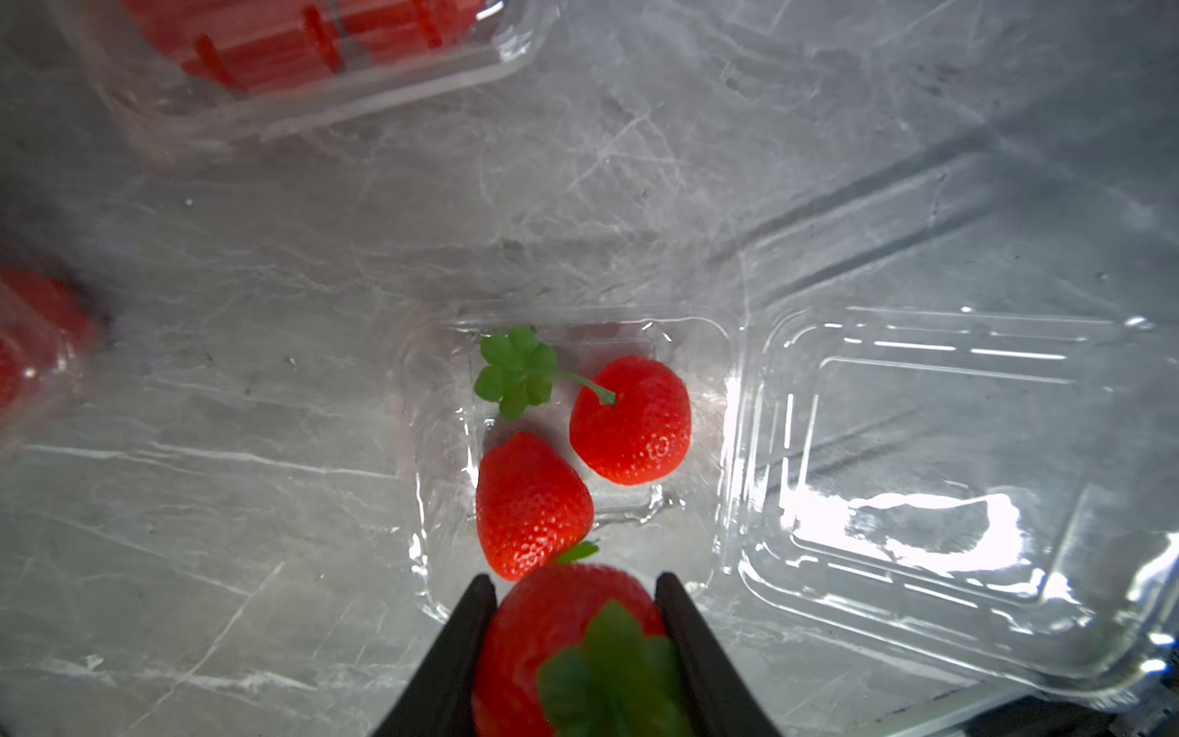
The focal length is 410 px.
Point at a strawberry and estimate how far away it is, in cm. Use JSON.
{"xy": [534, 505], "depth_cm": 13.5}
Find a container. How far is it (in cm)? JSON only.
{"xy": [955, 510], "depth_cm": 18.2}
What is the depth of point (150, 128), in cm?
11.9
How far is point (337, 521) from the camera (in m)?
0.158
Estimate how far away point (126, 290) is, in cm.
13.0
